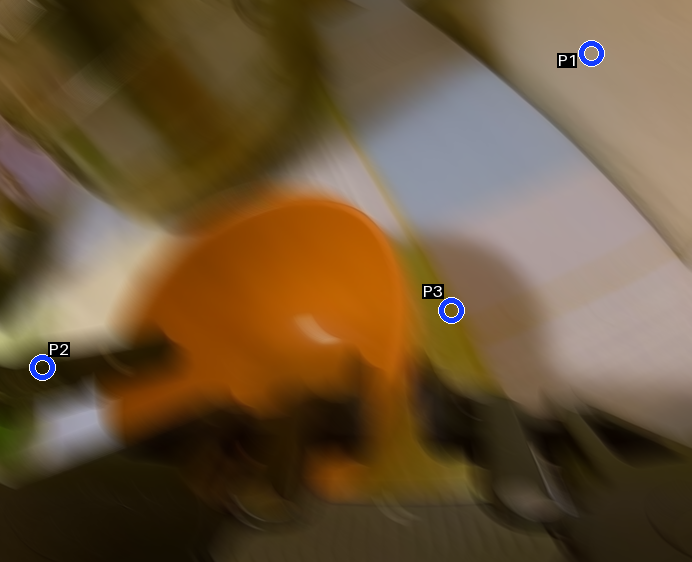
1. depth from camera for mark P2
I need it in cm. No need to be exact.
14 cm
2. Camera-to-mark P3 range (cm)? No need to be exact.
23 cm
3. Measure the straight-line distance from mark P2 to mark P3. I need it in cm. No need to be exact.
20 cm
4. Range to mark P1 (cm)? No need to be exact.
19 cm
